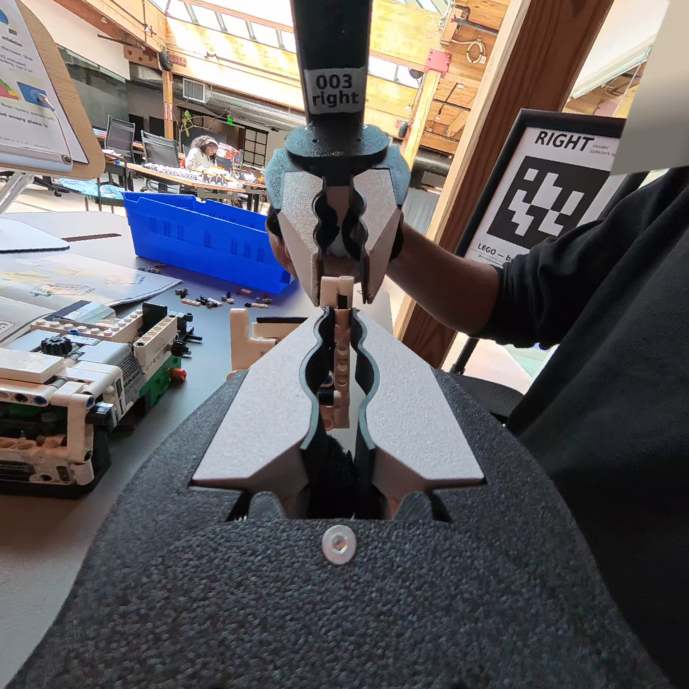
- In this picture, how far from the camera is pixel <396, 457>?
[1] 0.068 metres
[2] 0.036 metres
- 1
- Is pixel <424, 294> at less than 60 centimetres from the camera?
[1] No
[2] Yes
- 2
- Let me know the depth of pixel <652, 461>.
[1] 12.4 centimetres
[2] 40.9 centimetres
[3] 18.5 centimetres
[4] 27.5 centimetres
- 3
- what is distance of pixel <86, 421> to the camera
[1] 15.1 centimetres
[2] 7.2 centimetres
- 1
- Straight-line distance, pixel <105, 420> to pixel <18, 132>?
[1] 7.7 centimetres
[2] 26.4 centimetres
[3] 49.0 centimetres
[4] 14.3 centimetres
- 3
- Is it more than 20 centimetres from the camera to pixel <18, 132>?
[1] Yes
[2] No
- 1
